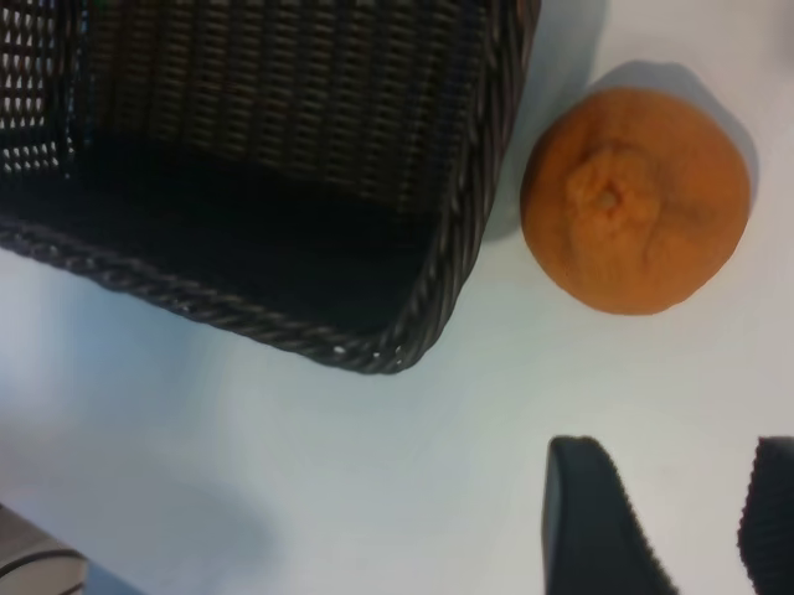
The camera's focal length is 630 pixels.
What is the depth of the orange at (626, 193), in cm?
27.2
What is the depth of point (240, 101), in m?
0.38
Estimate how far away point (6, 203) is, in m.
0.33
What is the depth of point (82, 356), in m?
0.45
